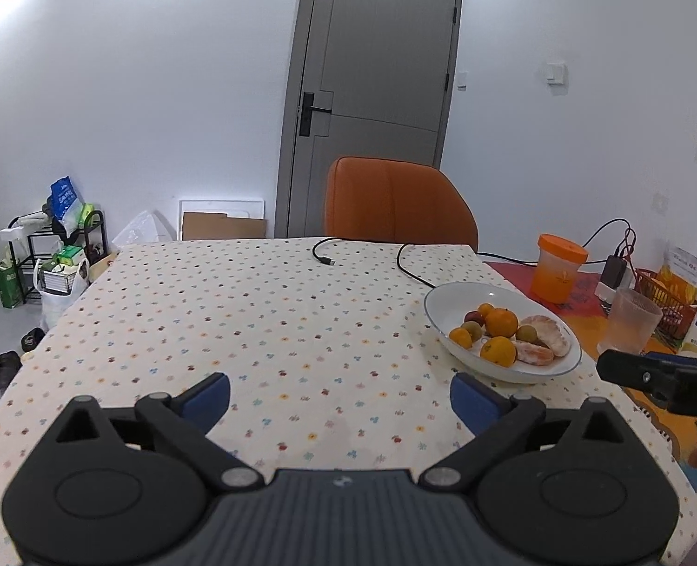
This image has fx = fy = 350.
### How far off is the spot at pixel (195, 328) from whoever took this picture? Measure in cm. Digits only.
35.9

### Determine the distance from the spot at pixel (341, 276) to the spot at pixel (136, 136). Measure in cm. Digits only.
160.7

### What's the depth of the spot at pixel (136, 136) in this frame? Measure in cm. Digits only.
144.0

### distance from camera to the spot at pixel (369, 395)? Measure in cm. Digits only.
30.3

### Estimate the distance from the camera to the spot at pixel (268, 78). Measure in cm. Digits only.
149.1

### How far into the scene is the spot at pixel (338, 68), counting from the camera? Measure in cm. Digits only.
152.9

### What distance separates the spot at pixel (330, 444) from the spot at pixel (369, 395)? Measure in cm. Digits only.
6.9

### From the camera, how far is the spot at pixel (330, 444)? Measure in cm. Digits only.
24.7

